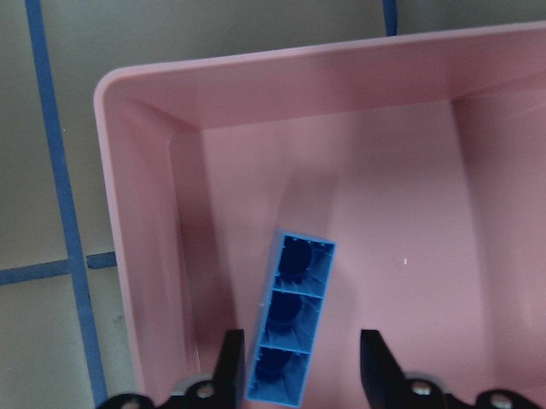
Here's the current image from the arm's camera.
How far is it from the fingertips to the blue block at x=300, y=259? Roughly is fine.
approximately 5in
